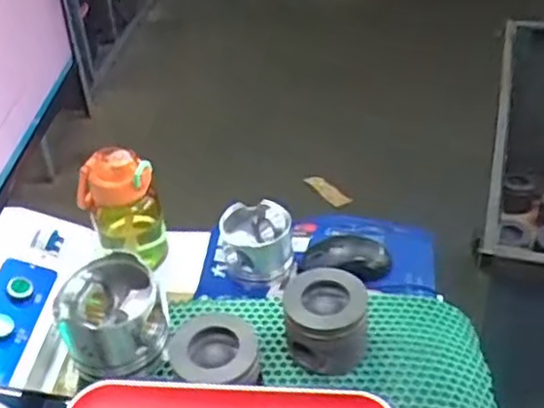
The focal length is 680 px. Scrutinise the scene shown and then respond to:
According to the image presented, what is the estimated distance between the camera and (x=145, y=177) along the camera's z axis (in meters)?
0.831

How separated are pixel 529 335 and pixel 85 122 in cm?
197.5

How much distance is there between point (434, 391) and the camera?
0.724m

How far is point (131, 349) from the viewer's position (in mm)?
718

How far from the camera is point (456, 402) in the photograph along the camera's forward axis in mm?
719

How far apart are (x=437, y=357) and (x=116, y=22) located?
2296 millimetres

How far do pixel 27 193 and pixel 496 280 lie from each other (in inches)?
72.20

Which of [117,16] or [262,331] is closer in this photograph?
[262,331]

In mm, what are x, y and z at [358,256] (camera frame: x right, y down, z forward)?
(113, 69, 886)

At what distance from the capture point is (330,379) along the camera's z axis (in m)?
0.735

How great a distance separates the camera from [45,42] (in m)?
0.749

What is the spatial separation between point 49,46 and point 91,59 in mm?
1931

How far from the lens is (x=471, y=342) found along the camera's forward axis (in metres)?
0.815

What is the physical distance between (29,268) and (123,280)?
160 millimetres

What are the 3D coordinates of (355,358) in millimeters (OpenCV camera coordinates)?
(90, 167, 733)

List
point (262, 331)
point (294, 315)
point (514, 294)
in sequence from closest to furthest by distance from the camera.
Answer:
point (294, 315)
point (262, 331)
point (514, 294)

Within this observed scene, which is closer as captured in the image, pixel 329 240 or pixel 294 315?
pixel 294 315

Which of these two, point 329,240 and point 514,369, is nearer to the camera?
point 329,240

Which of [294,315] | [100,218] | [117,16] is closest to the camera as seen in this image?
[294,315]

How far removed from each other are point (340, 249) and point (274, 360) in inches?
7.60

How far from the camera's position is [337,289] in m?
0.747

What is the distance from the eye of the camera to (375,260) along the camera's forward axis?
2.909 ft

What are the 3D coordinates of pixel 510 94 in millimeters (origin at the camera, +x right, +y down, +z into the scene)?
(527, -242, 1510)
